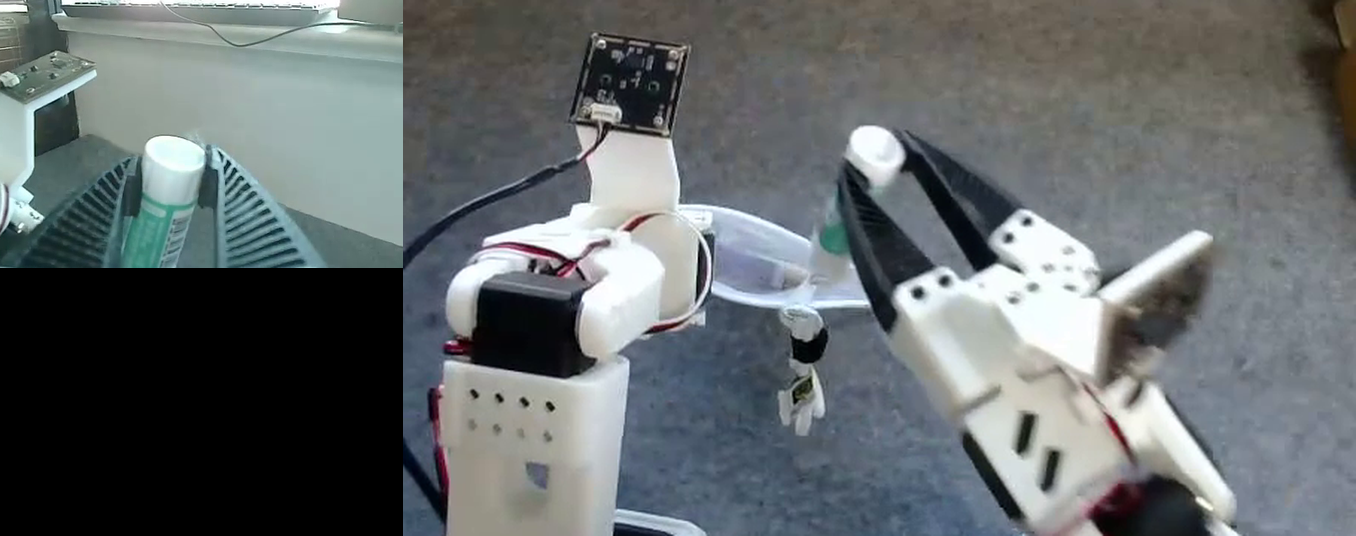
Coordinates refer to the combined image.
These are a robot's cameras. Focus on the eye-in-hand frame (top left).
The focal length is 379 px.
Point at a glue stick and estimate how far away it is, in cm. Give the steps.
Position in the image: (157, 225)
Edges: (139, 212), (189, 222)
Size in the image = √((189 - 139)² + (222 - 212)²) = 51 px
Actual size ≈ 1.8 cm
Depth = focal length · actual size / size in the image = 379 · 1.8 / 51 = 13.4 cm
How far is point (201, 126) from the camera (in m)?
0.602
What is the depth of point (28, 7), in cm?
69.4
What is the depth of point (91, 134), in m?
0.791
